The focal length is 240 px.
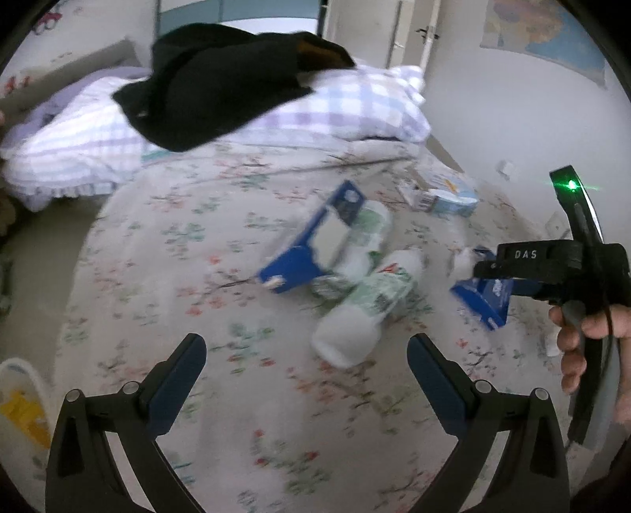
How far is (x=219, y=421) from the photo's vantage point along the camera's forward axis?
117 mm

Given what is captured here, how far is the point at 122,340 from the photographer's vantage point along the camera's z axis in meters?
0.136

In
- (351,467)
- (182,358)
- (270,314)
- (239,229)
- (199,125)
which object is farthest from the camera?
(199,125)

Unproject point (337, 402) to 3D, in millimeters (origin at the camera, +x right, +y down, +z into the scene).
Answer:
(18, 85, 134)

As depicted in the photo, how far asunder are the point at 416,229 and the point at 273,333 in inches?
7.52

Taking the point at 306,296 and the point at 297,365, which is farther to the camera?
the point at 306,296

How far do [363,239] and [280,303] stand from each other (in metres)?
0.080

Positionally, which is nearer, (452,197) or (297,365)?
(297,365)

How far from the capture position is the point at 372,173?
29.2 centimetres

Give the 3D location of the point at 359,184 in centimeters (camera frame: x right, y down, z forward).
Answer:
(6.2, -9.9, 27.9)

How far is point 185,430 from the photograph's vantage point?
10.8 centimetres

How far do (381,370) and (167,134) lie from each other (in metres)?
0.372

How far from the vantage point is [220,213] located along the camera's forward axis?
0.230 meters

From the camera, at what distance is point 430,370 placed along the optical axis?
0.078 meters

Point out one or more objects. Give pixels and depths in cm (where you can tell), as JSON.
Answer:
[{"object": "green label", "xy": [366, 307], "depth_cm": 14.3}, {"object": "black garment", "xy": [221, 79], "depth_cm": 22.2}, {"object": "checked quilt", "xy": [355, 107], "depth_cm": 23.7}, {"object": "white bin", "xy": [15, 398]}, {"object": "torn blue box", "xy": [315, 245], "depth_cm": 14.1}, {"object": "floral bedsheet", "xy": [165, 276], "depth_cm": 17.6}]

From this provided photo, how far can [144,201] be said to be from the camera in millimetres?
233

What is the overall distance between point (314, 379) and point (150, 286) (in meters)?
0.147

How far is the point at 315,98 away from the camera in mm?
237
